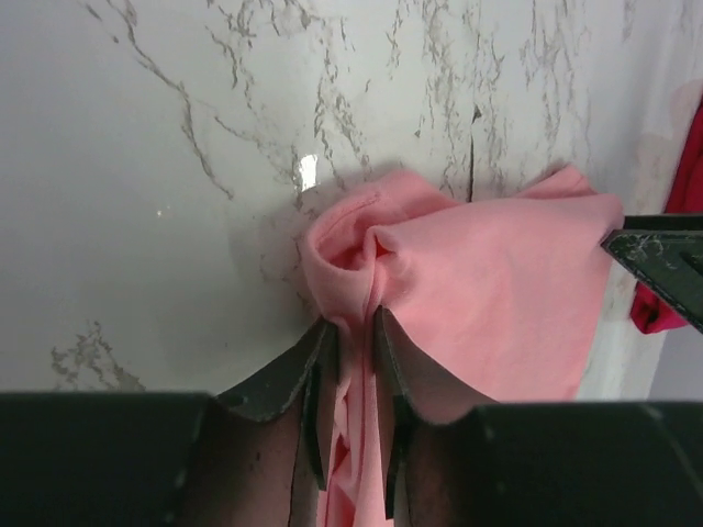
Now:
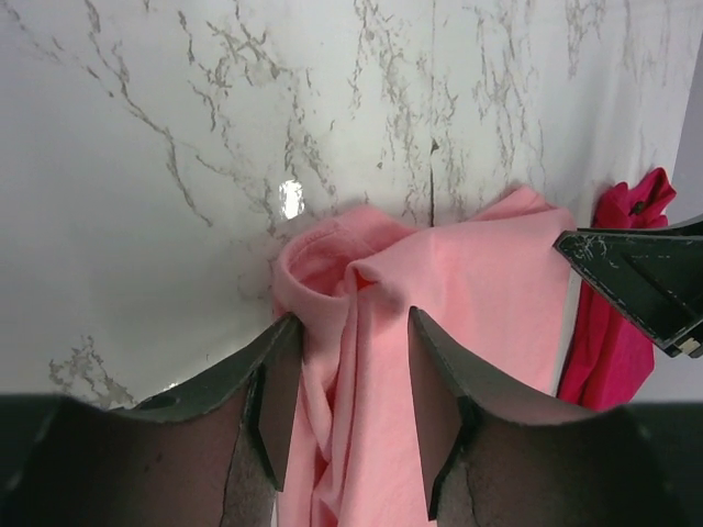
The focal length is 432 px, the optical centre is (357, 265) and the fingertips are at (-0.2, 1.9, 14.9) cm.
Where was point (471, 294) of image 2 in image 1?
[511, 279]
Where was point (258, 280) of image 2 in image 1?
[283, 260]
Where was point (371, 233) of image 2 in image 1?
[414, 203]
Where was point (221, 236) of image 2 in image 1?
[242, 210]
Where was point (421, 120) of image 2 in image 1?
[464, 83]
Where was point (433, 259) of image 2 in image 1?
[471, 236]
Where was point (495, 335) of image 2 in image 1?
[531, 323]
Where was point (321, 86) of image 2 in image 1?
[356, 39]
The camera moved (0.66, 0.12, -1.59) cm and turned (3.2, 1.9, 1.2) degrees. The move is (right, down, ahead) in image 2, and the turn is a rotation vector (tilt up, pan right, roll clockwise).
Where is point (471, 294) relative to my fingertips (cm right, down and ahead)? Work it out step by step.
Match in image 1: (511, 279)
Lens distortion: small
With the camera's turn undone = (511, 279) rotated by (-3.2, -1.9, -1.2) degrees = (496, 300)
Shift in x = 496 - 471 = 25 px
Pixels from centre = 496 - 357 = 139 px
Depth = (focal length · move right - pixels from centre · move ahead) / shift = (432 · 0.66 - 139 · (-1.59)) / 25 = (285.12 - (-221.01)) / 25 = 506.13 / 25 = 20.2 cm
Right of the camera = (x - centre x) · depth / focal length = (471 - 357) · 20.2 / 432 = 5.3 cm
Down from the camera = (y - centre y) · depth / focal length = (294 - 265) · 20.2 / 432 = 1.4 cm
Offset = (right, down, depth) - fingertips = (5.3, 1.4, 20.2) - (-0.2, 1.9, 14.9) = (5.5, -0.5, 5.3) cm
Between the fingers? no
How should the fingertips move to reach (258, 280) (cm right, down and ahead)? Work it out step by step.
Match in image 1: (283, 260)
Lens distortion: small
With the camera's turn undone = (283, 260) rotated by (-3.2, -1.9, -1.2) degrees = (268, 286)
Shift in x = 268 - 258 = 10 px
Pixels from centre = 268 - 357 = -89 px
Depth = (focal length · move right - pixels from centre · move ahead) / shift = (432 · 0.66 - (-89) · (-1.59)) / 10 = (285.12 - 141.51) / 10 = 143.61 / 10 = 14.4 cm
Right of the camera = (x - centre x) · depth / focal length = (258 - 357) · 14.4 / 432 = -3.3 cm
Down from the camera = (y - centre y) · depth / focal length = (280 - 265) · 14.4 / 432 = 0.5 cm
Offset = (right, down, depth) - fingertips = (-3.3, 0.5, 14.4) - (-0.2, 1.9, 14.9) = (-3.1, -1.4, -0.5) cm
Between the fingers? maybe
